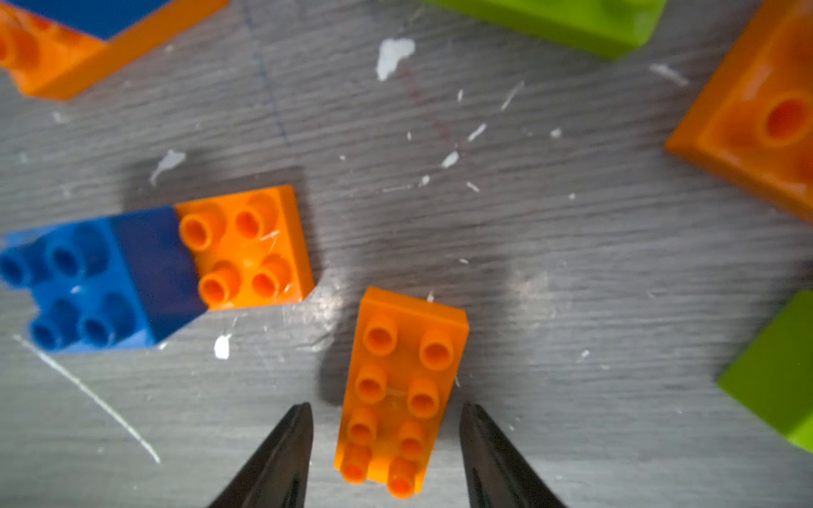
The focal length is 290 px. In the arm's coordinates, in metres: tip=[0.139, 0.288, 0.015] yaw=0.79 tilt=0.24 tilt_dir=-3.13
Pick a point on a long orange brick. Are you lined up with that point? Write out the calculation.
Long orange brick: at (405, 386)
Spot straight below the gripper: (396, 418)
Error right in the image ≈ 0.004 m
Error up in the image ≈ 0.018 m
Image right, in the arm's axes = (cos(yaw), sin(yaw)) = (cos(0.79), sin(0.79)) = (0.704, 0.710)
Image up, in the arm's axes = (-sin(yaw), cos(yaw)) = (-0.710, 0.704)
Move = error right * image right + error up * image up = 0.004 * (0.704, 0.710) + 0.018 * (-0.710, 0.704) = (-0.010, 0.016) m
Target = tip + move = (0.139, 0.288) + (-0.010, 0.016) = (0.129, 0.304) m
Distance to move = sqrt((-0.010)^2 + 0.016^2) = 0.019 m
Lined up (within 0.02 m)? 0.019 < 0.02, so yes
